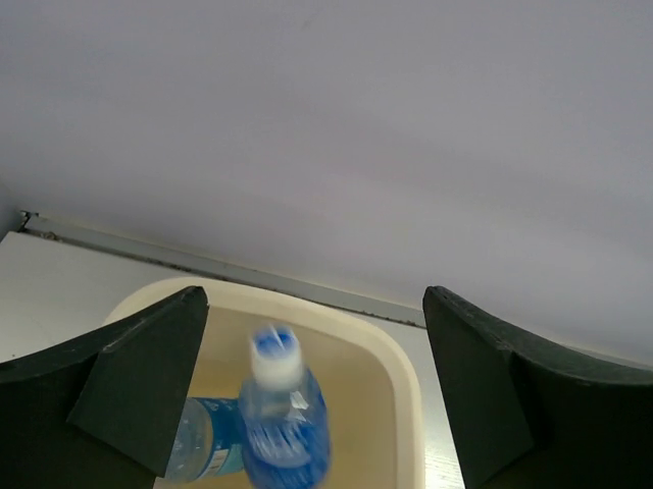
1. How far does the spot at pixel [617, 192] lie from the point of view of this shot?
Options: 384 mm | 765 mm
384 mm
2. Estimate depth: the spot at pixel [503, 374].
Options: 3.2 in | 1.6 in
3.2 in
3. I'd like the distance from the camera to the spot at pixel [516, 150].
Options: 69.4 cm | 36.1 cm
36.1 cm
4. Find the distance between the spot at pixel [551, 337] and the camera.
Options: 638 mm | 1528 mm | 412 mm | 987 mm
638 mm
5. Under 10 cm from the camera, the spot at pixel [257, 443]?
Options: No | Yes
No
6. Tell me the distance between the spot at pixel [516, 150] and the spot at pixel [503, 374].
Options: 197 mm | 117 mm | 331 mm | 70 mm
331 mm
